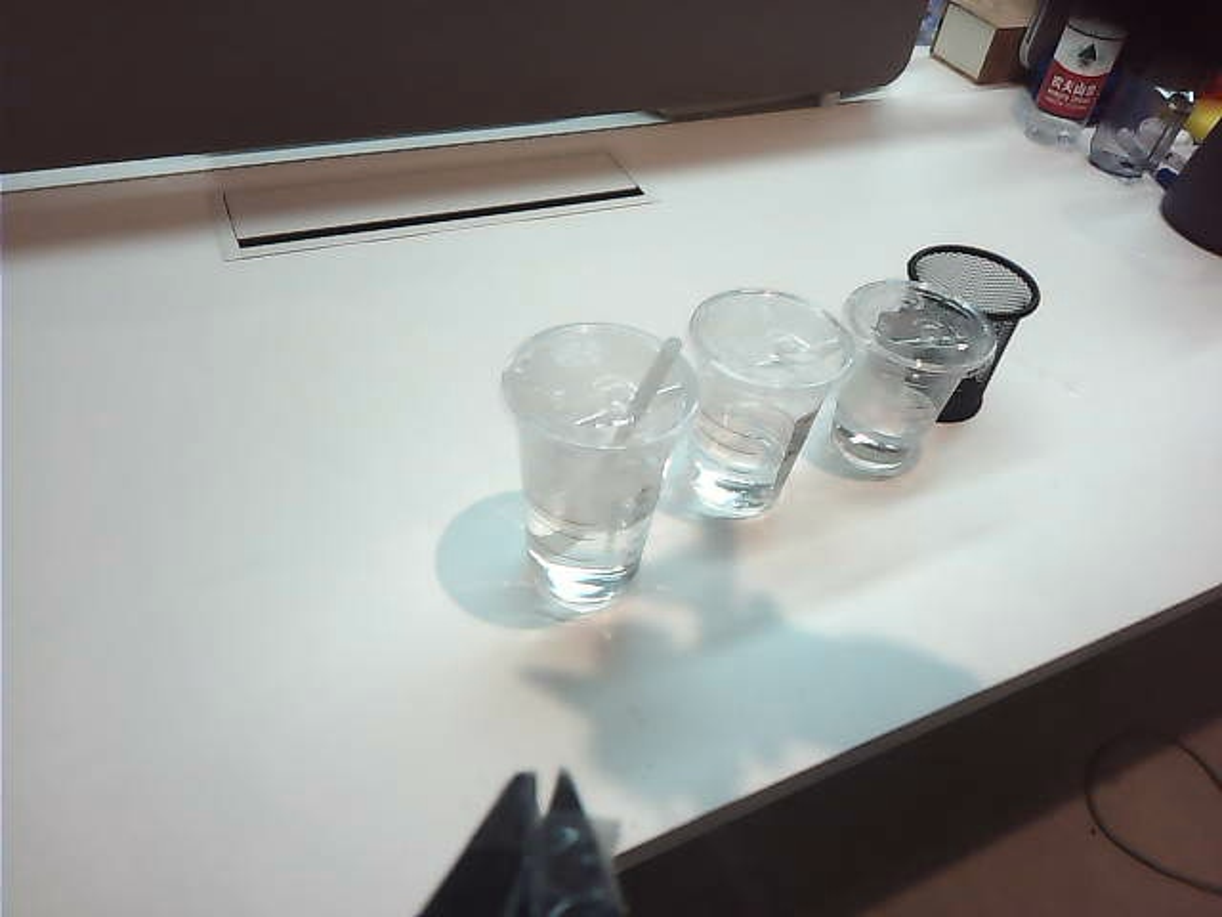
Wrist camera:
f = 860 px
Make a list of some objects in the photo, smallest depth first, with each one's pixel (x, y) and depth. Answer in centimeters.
1. clear plastic cup: [592, 469], 40.4 cm
2. clear straw: [646, 392], 41.7 cm
3. clear plastic cup: [768, 362], 48.7 cm
4. clear plastic cup: [917, 341], 54.0 cm
5. black mesh pen holder: [1003, 291], 61.6 cm
6. black monitor: [83, 81], 70.2 cm
7. plastic water bottle: [1087, 52], 97.7 cm
8. brown cardboard box: [978, 39], 115.6 cm

